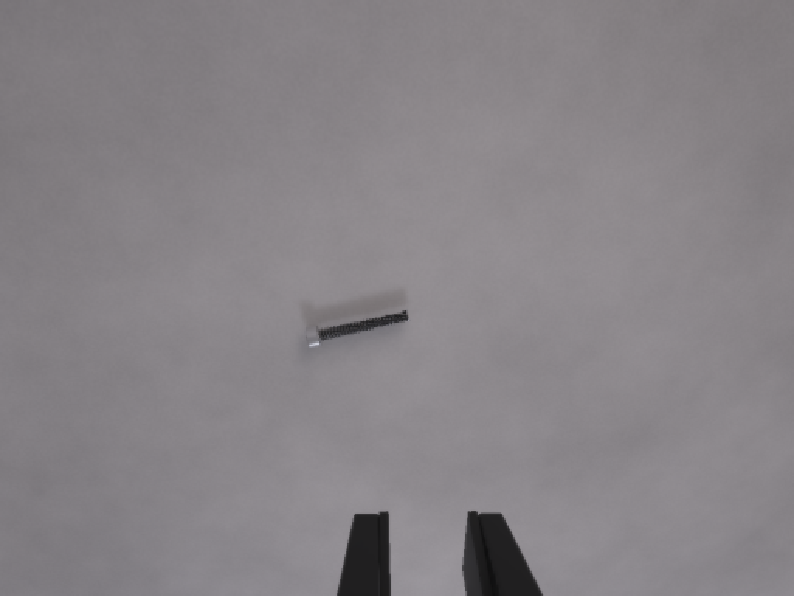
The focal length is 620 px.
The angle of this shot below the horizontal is 57°.
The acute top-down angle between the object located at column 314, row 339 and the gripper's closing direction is 13°.
